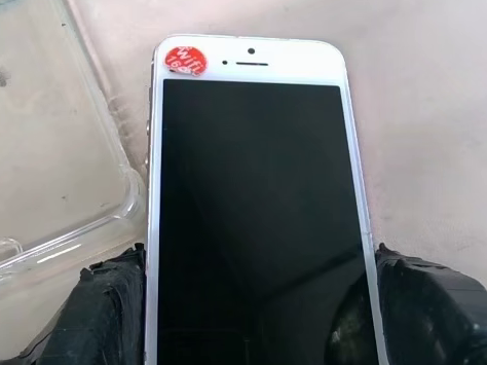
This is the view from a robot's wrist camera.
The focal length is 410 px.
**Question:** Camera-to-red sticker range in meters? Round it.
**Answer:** 0.12 m

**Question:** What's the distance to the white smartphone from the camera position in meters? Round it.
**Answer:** 0.09 m

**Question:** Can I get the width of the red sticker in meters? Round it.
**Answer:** 0.01 m

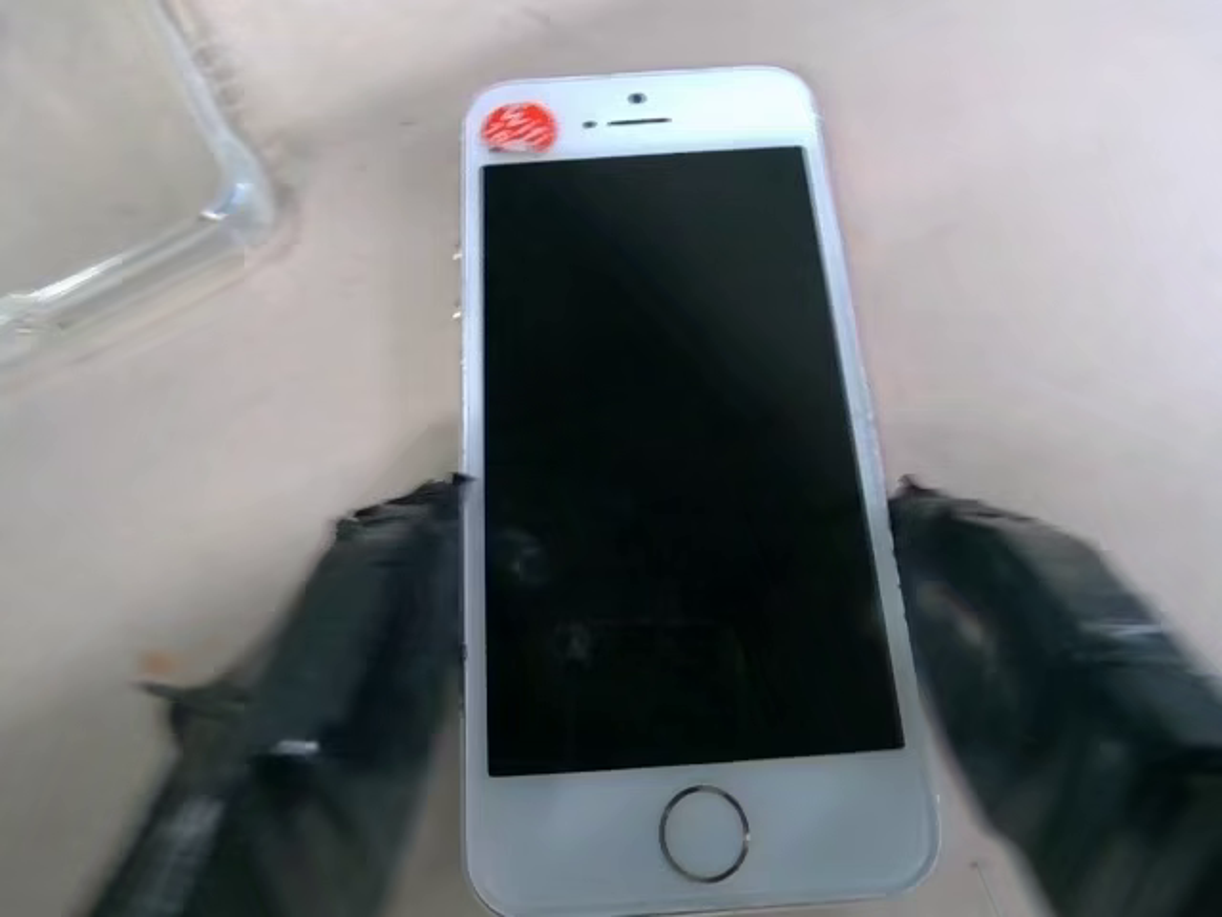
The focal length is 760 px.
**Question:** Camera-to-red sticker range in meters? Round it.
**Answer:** 0.12 m

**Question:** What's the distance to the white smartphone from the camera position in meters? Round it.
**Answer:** 0.09 m

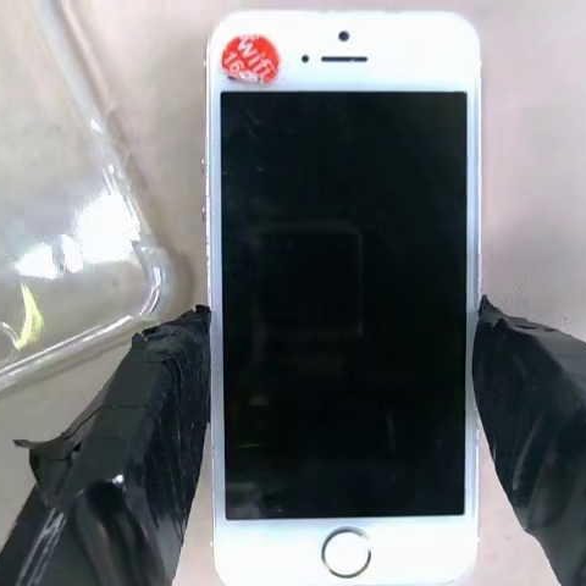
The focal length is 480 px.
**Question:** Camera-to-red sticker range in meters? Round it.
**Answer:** 0.09 m

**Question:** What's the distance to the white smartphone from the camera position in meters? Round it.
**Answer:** 0.09 m

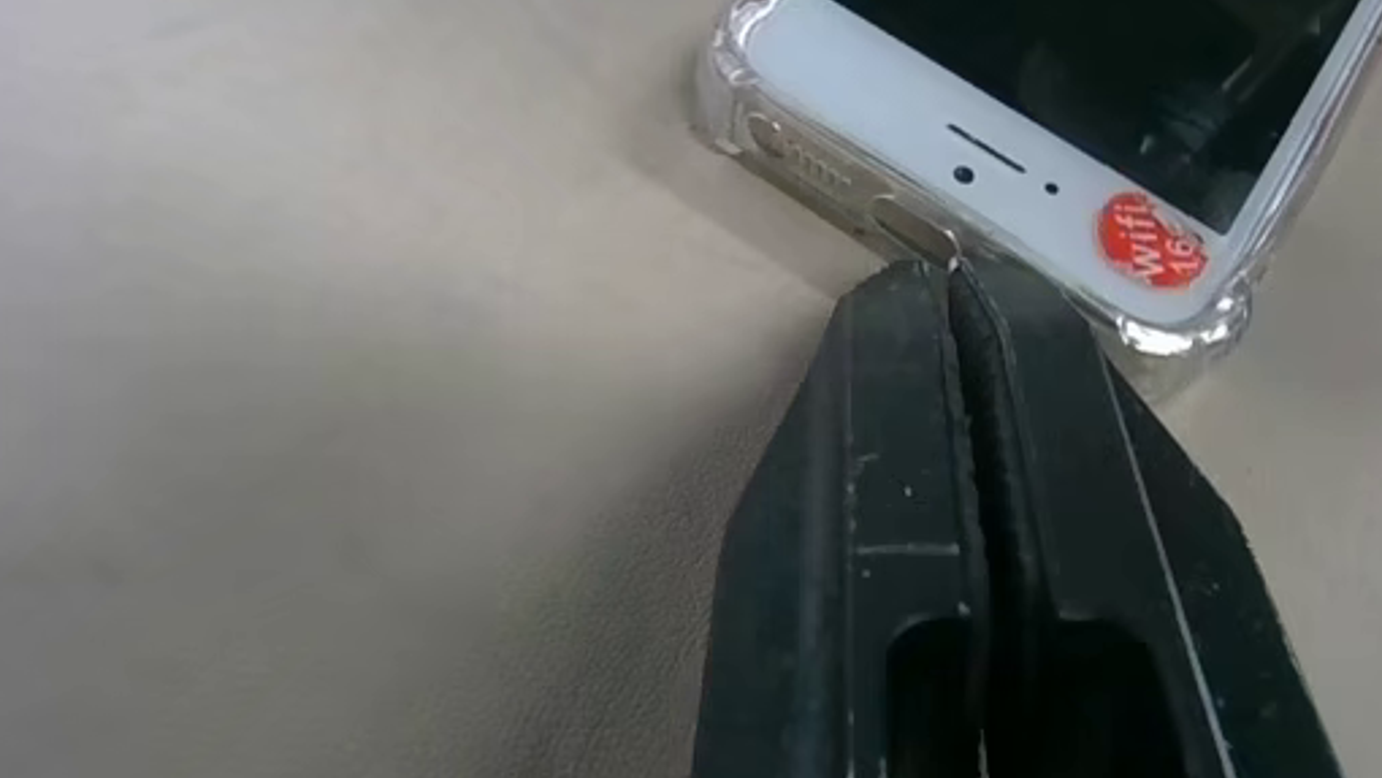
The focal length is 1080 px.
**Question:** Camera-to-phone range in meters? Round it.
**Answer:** 0.12 m

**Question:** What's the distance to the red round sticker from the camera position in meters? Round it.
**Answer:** 0.11 m

